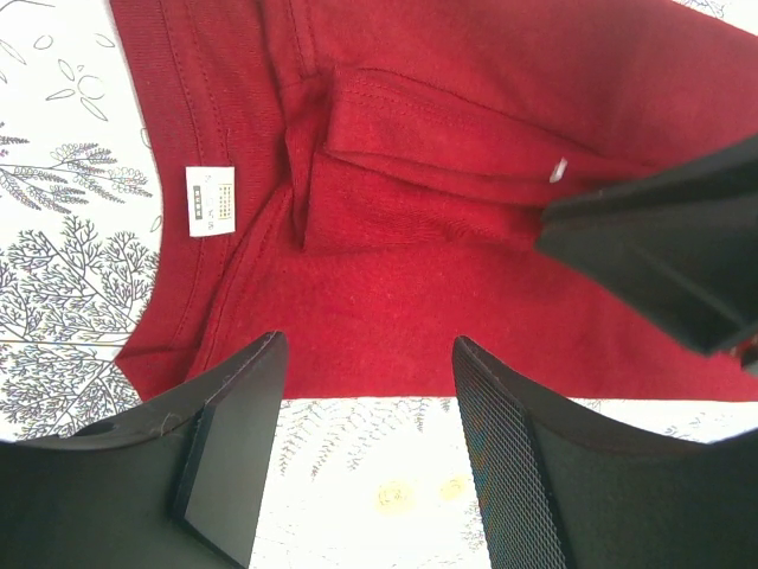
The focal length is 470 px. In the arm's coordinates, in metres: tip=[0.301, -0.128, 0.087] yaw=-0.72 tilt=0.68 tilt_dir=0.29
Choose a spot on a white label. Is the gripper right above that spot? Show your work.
White label: pixel (209, 184)
Going straight down, the gripper lands at: (308, 286)
Gap right in the image ≈ -0.039 m
Gap up in the image ≈ 0.047 m
Image right, in the arm's axes = (cos(yaw), sin(yaw)) = (cos(-0.72), sin(-0.72)) = (0.752, -0.659)
Image up, in the arm's axes = (-sin(yaw), cos(yaw)) = (0.659, 0.752)
Move = gap right * image right + gap up * image up = -0.039 * (0.752, -0.659) + 0.047 * (0.659, 0.752) = (0.002, 0.061) m
Target = tip + move = (0.301, -0.128) + (0.002, 0.061) = (0.303, -0.067) m
Length of the move = sqrt(0.002^2 + 0.061^2) = 0.061 m
Lined up (within 0.02 m)? 0.061 >= 0.02, so no
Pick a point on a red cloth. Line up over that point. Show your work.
Red cloth: pixel (396, 133)
Going straight down, the gripper lands at: (308, 286)
Gap right in the image ≈ 0.033 m
Gap up in the image ≈ 0.065 m
Image right, in the arm's axes = (cos(yaw), sin(yaw)) = (cos(-0.72), sin(-0.72)) = (0.752, -0.659)
Image up, in the arm's axes = (-sin(yaw), cos(yaw)) = (0.659, 0.752)
Move = gap right * image right + gap up * image up = 0.033 * (0.752, -0.659) + 0.065 * (0.659, 0.752) = (0.068, 0.027) m
Target = tip + move = (0.301, -0.128) + (0.068, 0.027) = (0.369, -0.101) m
Length of the move = sqrt(0.068^2 + 0.027^2) = 0.073 m
Lined up to begin with (within 0.02 m)? 0.073 >= 0.02, so no
